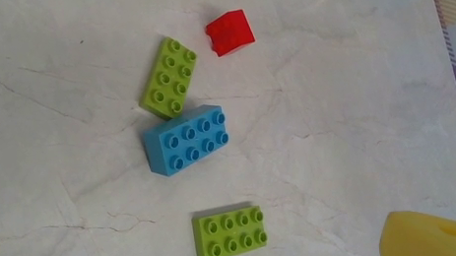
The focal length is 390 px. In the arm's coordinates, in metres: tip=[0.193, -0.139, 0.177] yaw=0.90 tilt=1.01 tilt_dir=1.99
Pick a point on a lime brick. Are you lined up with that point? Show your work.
Lime brick: pixel (228, 233)
Where the gripper would land if it went straight down: (12, 242)
Offset right in the picture ≈ 0.150 m
Offset up in the picture ≈ 0.005 m
Picture right, in the arm's axes = (cos(yaw), sin(yaw)) = (cos(0.90), sin(0.90)) = (0.622, 0.783)
Picture up, in the arm's axes = (-sin(yaw), cos(yaw)) = (-0.783, 0.622)
Move = offset right · picture right + offset up · picture up = 0.150 · (0.622, 0.783) + 0.005 · (-0.783, 0.622) = (0.089, 0.121) m
Target = tip + move = (0.193, -0.139) + (0.089, 0.121) = (0.282, -0.018) m
Distance to move = √(0.089² + 0.121²) = 0.150 m
Lined up (within 0.02 m)? 0.150 ≥ 0.02, so no
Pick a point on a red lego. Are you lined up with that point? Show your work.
Red lego: pixel (228, 32)
Where the gripper would land if it went straight down: (12, 242)
Offset right in the picture ≈ 0.143 m
Offset up in the picture ≈ 0.169 m
Picture right, in the arm's axes = (cos(yaw), sin(yaw)) = (cos(0.90), sin(0.90)) = (0.622, 0.783)
Picture up, in the arm's axes = (-sin(yaw), cos(yaw)) = (-0.783, 0.622)
Move = offset right · picture right + offset up · picture up = 0.143 · (0.622, 0.783) + 0.169 · (-0.783, 0.622) = (-0.043, 0.217) m
Target = tip + move = (0.193, -0.139) + (-0.043, 0.217) = (0.150, 0.078) m
Distance to move = √((-0.043)² + 0.217²) = 0.221 m
Lined up (within 0.02 m)? 0.221 ≥ 0.02, so no
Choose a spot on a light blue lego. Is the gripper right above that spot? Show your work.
Light blue lego: pixel (193, 135)
Where the gripper would land if it went straight down: (12, 242)
Offset right in the picture ≈ 0.104 m
Offset up in the picture ≈ 0.071 m
Picture right, in the arm's axes = (cos(yaw), sin(yaw)) = (cos(0.90), sin(0.90)) = (0.622, 0.783)
Picture up, in the arm's axes = (-sin(yaw), cos(yaw)) = (-0.783, 0.622)
Move = offset right · picture right + offset up · picture up = 0.104 · (0.622, 0.783) + 0.071 · (-0.783, 0.622) = (0.009, 0.126) m
Target = tip + move = (0.193, -0.139) + (0.009, 0.126) = (0.202, -0.013) m
Distance to move = √(0.009² + 0.126²) = 0.126 m
Lined up (within 0.02 m)? 0.126 ≥ 0.02, so no
